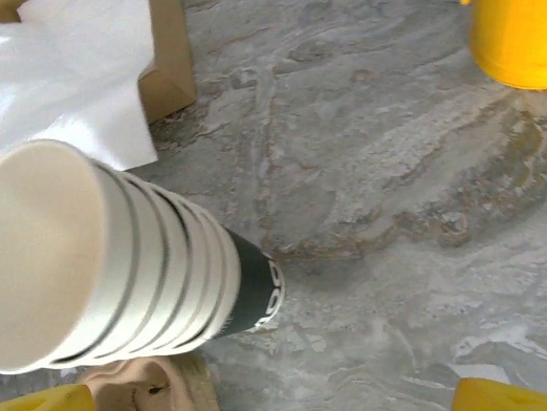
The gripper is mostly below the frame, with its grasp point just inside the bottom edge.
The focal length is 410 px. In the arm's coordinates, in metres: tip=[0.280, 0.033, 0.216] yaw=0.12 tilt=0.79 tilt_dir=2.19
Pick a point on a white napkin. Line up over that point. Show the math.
White napkin: at (52, 76)
Going straight down, the gripper lands at: (406, 359)
Gap right in the picture ≈ -0.310 m
Gap up in the picture ≈ 0.280 m
Picture right, in the arm's axes = (cos(yaw), sin(yaw)) = (cos(0.12), sin(0.12)) = (0.993, 0.120)
Picture up, in the arm's axes = (-sin(yaw), cos(yaw)) = (-0.120, 0.993)
Move = gap right × picture right + gap up × picture up = -0.310 × (0.993, 0.120) + 0.280 × (-0.120, 0.993) = (-0.341, 0.241) m
New position = tip + move = (0.280, 0.033) + (-0.341, 0.241) = (-0.061, 0.274) m
Length of the move = √((-0.341)² + 0.241²) = 0.418 m
Lined up to begin with (within 0.02 m)? 0.418 ≥ 0.02, so no
